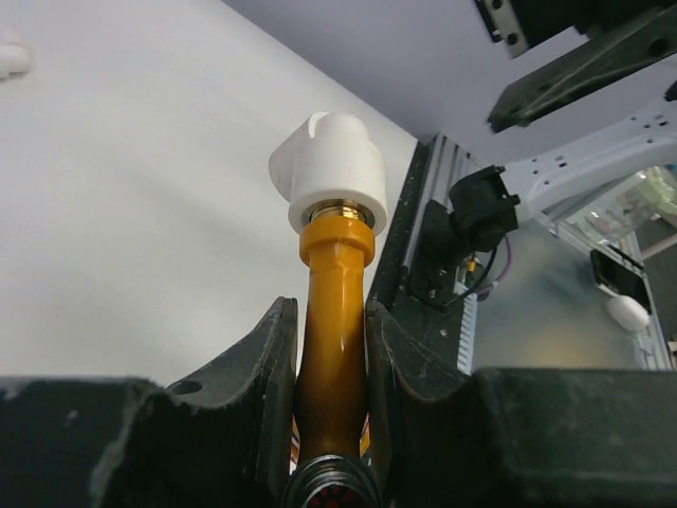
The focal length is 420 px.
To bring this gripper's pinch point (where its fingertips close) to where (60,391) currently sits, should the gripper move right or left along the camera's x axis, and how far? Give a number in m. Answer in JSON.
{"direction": "left", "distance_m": 0.019}

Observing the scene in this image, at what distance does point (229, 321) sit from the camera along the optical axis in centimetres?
40.9

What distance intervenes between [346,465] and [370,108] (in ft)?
2.35

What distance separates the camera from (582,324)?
713 mm

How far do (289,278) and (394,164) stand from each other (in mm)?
316

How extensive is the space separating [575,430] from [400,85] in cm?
80.2

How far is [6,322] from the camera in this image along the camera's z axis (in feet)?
1.05

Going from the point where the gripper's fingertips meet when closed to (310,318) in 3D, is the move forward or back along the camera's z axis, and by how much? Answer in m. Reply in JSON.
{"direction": "back", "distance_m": 0.021}

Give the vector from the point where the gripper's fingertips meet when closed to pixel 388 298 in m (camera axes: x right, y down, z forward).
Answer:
(0.066, 0.036, 0.385)

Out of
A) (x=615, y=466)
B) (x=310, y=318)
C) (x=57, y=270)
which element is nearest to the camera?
(x=615, y=466)

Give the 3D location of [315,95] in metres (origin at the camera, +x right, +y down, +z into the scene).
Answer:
(-0.039, -0.263, 0.679)

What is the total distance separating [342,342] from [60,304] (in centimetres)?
32.4

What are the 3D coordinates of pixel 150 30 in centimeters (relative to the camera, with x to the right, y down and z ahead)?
(-26.1, -31.3, 56.9)

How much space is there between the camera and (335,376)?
0.12m

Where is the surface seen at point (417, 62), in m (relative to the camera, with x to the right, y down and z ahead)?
(0.136, -0.339, 0.724)

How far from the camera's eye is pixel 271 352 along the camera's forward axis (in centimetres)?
9.3

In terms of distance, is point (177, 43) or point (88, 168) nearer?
point (88, 168)

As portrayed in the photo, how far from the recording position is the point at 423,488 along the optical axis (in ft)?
0.20

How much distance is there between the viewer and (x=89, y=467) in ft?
0.10

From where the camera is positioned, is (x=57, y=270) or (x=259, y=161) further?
(x=259, y=161)

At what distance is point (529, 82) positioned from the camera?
18.8cm

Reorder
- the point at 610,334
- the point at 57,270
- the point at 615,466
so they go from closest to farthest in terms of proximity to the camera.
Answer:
the point at 615,466 → the point at 57,270 → the point at 610,334

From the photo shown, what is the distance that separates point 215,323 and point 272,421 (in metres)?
0.35

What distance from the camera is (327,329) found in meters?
0.12

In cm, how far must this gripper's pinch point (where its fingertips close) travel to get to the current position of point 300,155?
5.9

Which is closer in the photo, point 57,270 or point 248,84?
point 57,270

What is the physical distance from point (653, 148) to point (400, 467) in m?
0.51
